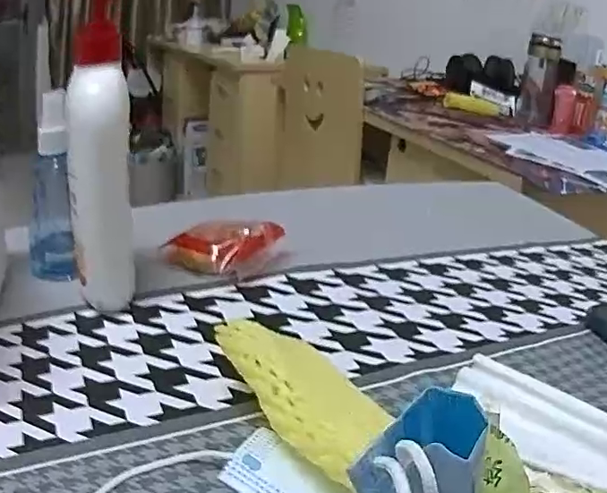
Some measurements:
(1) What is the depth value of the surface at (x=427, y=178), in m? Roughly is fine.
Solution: Looking through the camera, the surface at (x=427, y=178) is about 0.94 meters away.
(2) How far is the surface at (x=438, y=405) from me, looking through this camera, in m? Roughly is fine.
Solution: The surface at (x=438, y=405) lies at roughly 0.14 meters from the camera.
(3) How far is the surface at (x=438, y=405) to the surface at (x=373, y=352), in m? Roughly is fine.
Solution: The distance separating the surface at (x=438, y=405) and the surface at (x=373, y=352) is roughly 0.17 meters.
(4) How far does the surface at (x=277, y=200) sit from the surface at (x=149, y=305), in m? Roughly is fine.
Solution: From the surface at (x=149, y=305) to the surface at (x=277, y=200) it is 0.21 meters.
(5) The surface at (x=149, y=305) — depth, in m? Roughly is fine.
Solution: From the viewpoint of this photo, the surface at (x=149, y=305) is 0.34 meters away.
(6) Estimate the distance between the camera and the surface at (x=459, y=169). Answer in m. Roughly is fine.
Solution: The range from the camera to the surface at (x=459, y=169) is 0.86 meters.
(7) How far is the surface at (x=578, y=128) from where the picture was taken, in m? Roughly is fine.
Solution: The distance between the lens and the surface at (x=578, y=128) is 1.10 meters.
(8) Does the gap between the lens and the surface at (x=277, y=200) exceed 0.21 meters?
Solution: yes
